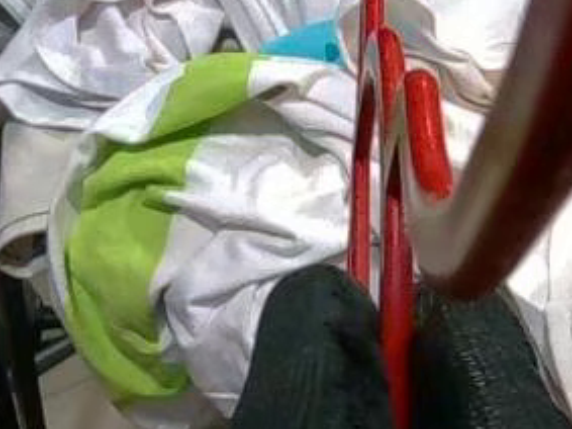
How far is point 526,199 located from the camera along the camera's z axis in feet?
0.176

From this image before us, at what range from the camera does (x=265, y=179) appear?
1.236ft

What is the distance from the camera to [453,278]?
6.0cm

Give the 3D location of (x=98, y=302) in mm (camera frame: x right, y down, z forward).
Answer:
(-90, 43, 399)

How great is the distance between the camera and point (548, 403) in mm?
65

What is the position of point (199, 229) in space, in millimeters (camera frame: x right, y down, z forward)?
(-39, 7, 374)

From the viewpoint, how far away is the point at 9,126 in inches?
18.85

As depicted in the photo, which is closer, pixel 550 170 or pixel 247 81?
pixel 550 170

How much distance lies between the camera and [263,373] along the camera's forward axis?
7.0 centimetres

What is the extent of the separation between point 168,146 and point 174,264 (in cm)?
6.4

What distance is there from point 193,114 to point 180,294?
94mm

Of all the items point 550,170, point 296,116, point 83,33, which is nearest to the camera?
point 550,170

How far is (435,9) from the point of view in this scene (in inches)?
16.05

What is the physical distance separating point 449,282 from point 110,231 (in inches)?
13.59

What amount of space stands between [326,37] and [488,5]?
8.7 centimetres

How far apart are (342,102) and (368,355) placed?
13.14 inches

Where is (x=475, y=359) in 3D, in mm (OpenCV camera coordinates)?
(16, 12, 66)

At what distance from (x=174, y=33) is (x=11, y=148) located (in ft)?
0.389

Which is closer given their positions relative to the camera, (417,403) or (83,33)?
(417,403)

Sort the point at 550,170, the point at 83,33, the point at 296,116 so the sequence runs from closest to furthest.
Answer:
the point at 550,170 < the point at 296,116 < the point at 83,33

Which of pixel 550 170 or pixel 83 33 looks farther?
pixel 83 33

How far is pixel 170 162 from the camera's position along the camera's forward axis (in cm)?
39.0

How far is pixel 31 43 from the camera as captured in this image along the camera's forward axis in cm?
51.3
